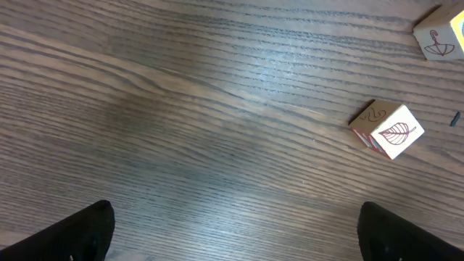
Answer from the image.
gripper to the white-faced block at pixel (387, 127) move?? left right up down fwd back
I need it in cm. Format: JSON Positive means right and up and forward. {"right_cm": 10.9, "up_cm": 0.2, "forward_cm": 7.8}
